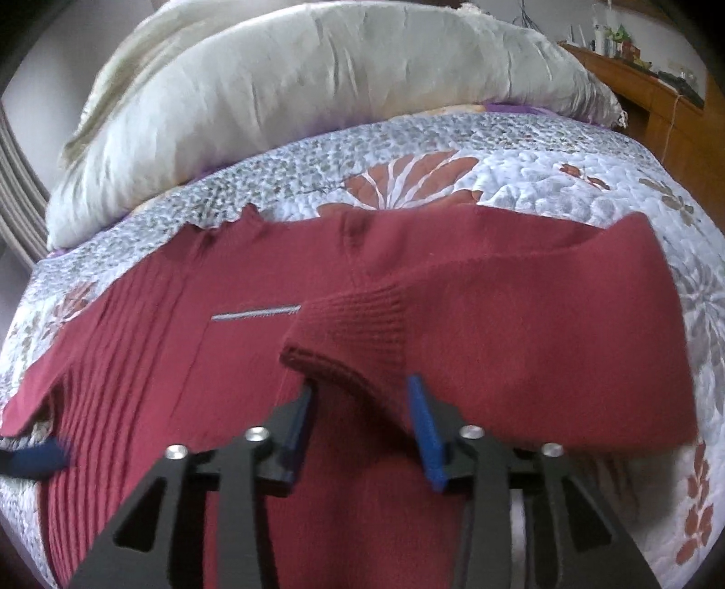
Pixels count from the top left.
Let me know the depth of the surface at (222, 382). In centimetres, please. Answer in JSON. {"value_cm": 14.3}
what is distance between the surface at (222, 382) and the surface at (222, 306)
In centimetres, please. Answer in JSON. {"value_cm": 6.9}
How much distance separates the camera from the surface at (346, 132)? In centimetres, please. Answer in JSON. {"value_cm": 37.5}
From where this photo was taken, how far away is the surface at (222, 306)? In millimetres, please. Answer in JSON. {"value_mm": 193}
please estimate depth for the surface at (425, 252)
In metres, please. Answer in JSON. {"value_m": 0.176}
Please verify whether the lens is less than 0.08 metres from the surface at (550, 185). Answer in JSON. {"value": false}
